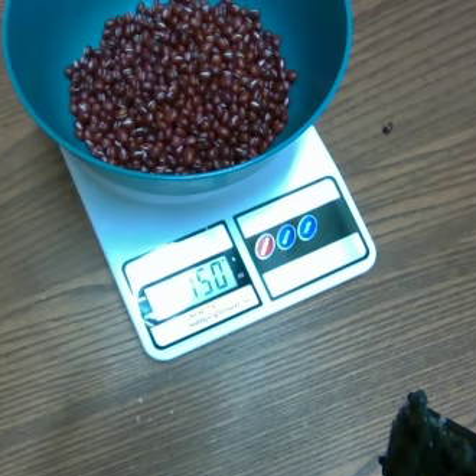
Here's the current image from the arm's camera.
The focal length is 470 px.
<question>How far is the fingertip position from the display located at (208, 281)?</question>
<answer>18.6 cm</answer>
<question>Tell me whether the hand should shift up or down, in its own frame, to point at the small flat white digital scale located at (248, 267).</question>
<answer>down</answer>
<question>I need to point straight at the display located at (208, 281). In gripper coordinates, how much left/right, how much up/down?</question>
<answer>right 2.0 cm / down 6.2 cm</answer>
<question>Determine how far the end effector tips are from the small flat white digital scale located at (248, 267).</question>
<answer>19.3 cm</answer>
